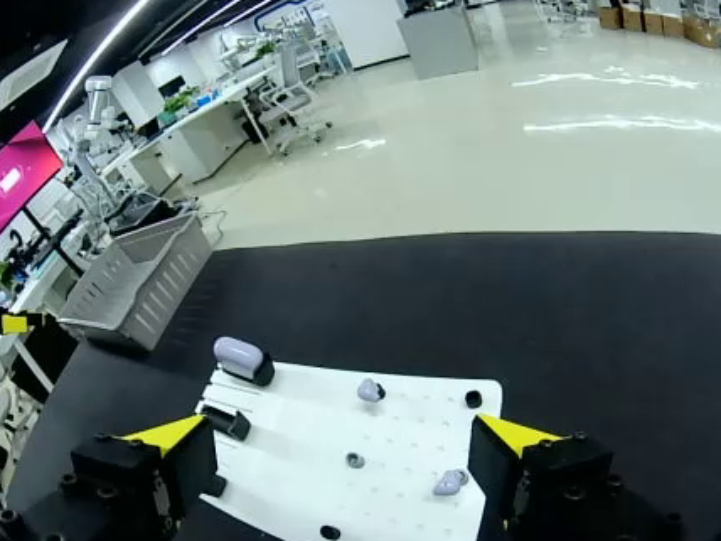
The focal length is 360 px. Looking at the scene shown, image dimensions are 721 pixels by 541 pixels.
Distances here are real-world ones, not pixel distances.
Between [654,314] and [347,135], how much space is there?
300.7 centimetres

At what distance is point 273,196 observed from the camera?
2.61 metres

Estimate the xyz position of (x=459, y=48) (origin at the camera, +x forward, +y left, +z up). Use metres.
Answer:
(3.100, -1.025, 2.341)

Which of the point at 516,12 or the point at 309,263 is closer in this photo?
the point at 309,263

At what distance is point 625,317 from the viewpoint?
0.804 ft

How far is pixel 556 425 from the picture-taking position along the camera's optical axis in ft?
0.70

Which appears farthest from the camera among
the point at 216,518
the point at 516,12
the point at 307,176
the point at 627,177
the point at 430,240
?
the point at 516,12

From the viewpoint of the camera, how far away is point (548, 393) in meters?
0.23

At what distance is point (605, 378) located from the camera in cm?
21.9

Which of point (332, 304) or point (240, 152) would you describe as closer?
point (332, 304)

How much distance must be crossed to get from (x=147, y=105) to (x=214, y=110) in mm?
3108

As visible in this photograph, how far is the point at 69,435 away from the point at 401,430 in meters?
0.54

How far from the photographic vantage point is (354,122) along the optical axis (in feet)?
10.43

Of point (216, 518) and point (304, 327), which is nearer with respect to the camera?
point (216, 518)

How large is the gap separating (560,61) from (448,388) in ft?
13.27

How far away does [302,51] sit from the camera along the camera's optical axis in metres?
4.68

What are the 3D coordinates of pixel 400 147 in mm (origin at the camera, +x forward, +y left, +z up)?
(2440, -283, 882)

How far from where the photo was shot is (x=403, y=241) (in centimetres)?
41.7

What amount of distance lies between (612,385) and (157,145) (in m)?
4.68

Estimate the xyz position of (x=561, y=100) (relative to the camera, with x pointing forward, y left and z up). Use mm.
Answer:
(2206, -1542, 1342)

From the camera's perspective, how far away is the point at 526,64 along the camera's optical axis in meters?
3.01

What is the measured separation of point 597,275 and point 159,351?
1.810ft

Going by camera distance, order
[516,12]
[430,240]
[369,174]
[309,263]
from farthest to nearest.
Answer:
1. [516,12]
2. [369,174]
3. [309,263]
4. [430,240]
